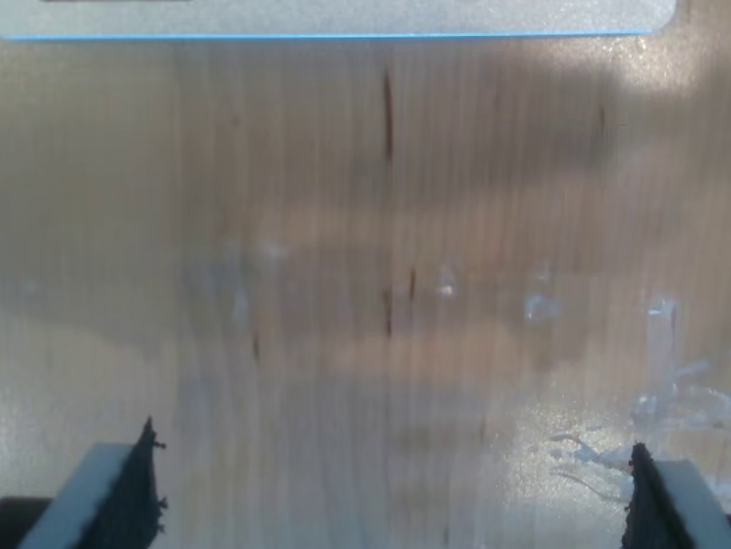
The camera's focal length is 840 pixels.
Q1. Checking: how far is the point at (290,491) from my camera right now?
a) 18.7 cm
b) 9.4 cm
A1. a

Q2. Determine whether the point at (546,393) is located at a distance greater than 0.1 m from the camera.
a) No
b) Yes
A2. b

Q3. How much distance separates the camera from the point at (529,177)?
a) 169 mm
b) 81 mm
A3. a

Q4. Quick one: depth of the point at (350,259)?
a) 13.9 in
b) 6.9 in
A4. b

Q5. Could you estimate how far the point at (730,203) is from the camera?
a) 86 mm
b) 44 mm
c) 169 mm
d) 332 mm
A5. c

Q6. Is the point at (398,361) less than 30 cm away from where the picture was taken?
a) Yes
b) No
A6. a

